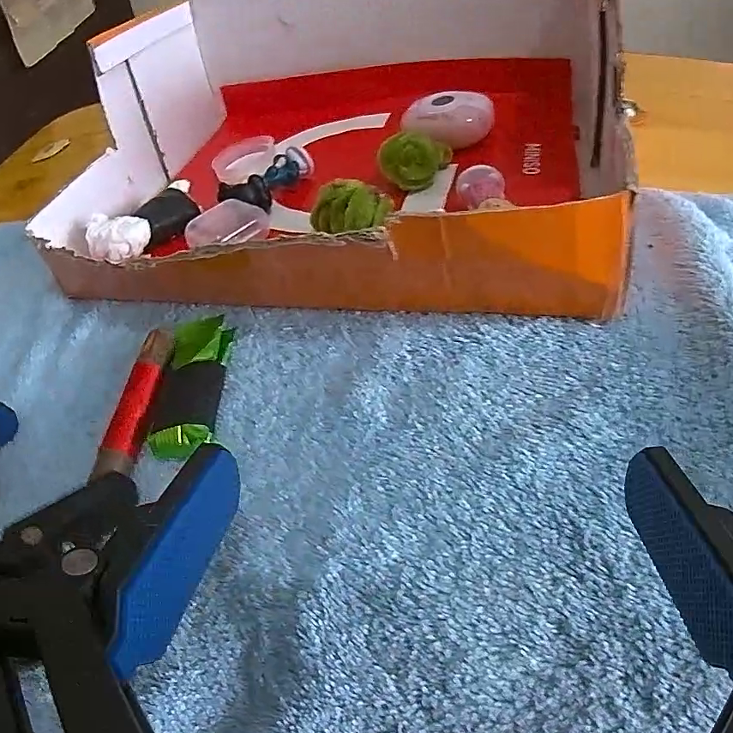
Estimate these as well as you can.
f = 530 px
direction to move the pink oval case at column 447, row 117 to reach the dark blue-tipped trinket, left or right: left
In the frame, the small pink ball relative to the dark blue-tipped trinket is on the right.
